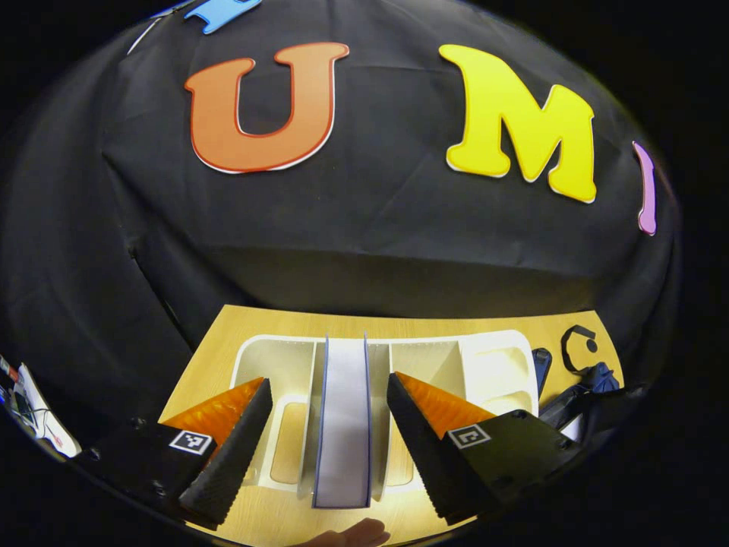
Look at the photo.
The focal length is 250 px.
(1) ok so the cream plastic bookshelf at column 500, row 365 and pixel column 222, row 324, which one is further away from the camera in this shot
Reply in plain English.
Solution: That would be pixel column 222, row 324.
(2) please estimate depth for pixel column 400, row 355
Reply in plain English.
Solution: Somewhere near 10.0 inches.
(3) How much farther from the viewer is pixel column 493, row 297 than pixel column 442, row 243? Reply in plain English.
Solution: It's 2.7 inches deeper.
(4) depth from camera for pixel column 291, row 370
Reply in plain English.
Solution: 10.9 inches, roughly.
